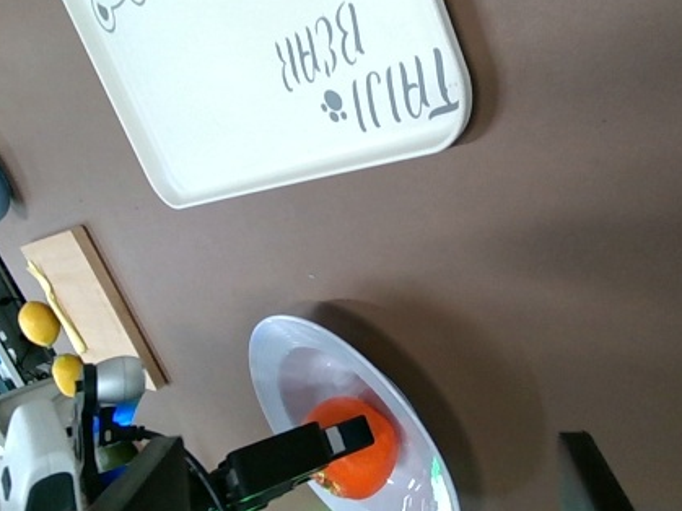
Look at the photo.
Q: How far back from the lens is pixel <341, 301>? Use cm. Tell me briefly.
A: Looks like 46.4cm.
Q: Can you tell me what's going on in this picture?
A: A robot gripper reaches over a white bowl holding a round orange-red item on a brown table, with a pale printed tray above and a wooden board with yellow items to the left.
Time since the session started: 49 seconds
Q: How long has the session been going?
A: The session has been going for 49 seconds.
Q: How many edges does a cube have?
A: Twelve edges
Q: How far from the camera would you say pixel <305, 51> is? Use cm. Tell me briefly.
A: 36.0cm, roughly.
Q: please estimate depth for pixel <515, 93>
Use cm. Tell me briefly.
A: Approximately 27.2cm.
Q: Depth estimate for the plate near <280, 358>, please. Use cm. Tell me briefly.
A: 51.3cm or so.
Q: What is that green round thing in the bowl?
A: The round thing in the bowl is actually orange-red, not green, and looks like a tomato or persimmon.
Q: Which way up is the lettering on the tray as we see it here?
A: Upside down
